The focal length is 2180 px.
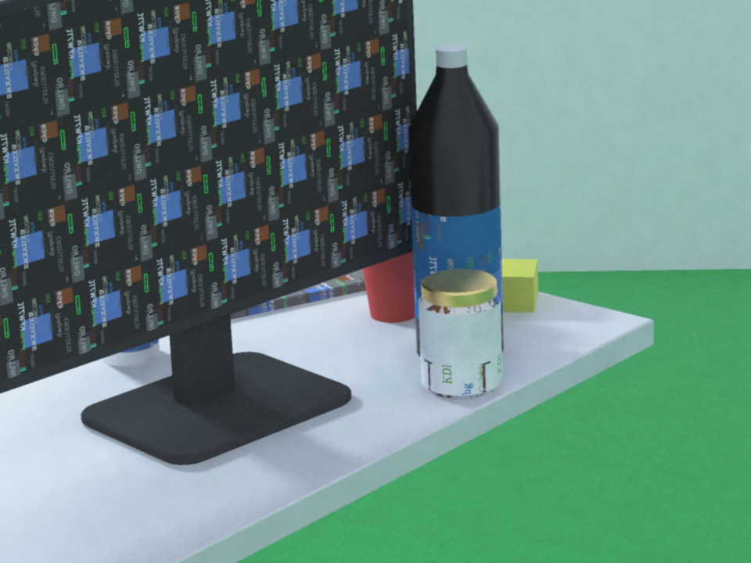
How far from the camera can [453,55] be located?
2.081 meters

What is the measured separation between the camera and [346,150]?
211.0 cm

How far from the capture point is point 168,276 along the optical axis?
6.531ft

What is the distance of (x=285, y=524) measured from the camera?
1.874 metres

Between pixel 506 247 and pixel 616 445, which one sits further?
pixel 506 247

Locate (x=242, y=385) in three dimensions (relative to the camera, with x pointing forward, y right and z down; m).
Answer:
(2.105, -0.129, 0.100)

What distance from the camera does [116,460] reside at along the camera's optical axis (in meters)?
1.972

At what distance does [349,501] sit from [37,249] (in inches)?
13.91

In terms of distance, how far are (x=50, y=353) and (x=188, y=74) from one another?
27.8cm

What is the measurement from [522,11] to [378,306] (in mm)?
2749

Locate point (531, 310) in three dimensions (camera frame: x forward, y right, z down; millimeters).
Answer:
(2289, 164, 30)

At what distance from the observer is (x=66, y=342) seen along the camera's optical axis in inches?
75.86

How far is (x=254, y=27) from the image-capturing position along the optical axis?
1996 mm

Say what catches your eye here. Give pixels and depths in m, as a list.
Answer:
- jar (460, 333): 2.048 m

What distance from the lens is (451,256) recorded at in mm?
2119

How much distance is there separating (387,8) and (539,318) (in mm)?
380

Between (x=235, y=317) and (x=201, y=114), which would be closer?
(x=201, y=114)

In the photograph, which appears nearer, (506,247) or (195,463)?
(195,463)
